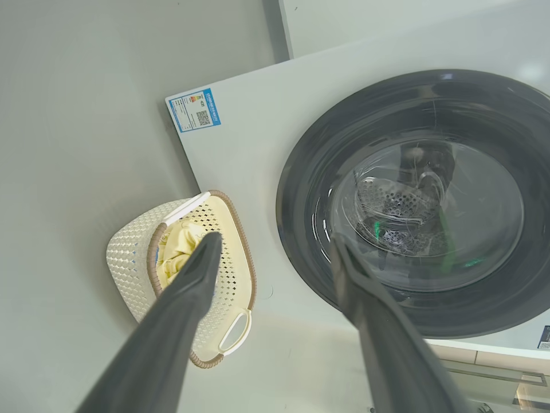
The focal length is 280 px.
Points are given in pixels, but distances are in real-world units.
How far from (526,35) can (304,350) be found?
123.3 cm

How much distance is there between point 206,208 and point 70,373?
32.4 cm

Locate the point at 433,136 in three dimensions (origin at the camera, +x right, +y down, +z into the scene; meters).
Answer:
(0.230, -0.102, 0.407)

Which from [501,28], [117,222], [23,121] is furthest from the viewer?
[117,222]

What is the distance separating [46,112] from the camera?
384mm

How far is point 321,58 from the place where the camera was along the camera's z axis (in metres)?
0.402

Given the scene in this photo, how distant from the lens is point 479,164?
414mm

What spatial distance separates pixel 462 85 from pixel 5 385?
67.1cm

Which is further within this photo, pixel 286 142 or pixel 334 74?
pixel 286 142

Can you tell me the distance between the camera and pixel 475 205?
454 mm

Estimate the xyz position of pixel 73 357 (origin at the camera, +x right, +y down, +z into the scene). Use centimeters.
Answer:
(-29.6, 22.2, 40.9)

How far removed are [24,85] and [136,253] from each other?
0.270 metres

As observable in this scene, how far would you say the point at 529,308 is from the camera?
44.9cm

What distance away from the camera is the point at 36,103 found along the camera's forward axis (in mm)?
373

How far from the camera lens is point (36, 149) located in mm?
373

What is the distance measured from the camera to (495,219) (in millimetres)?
446

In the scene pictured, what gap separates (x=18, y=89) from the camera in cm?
35.3

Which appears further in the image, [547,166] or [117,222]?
[117,222]

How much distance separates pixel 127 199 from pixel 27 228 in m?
0.153

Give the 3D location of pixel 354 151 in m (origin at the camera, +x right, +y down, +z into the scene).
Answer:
(0.126, -0.087, 0.450)

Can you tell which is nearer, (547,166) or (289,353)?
(547,166)

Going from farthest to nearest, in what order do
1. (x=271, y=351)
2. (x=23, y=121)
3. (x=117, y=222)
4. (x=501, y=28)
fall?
(x=271, y=351) → (x=117, y=222) → (x=23, y=121) → (x=501, y=28)

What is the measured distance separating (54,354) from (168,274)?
0.183 metres
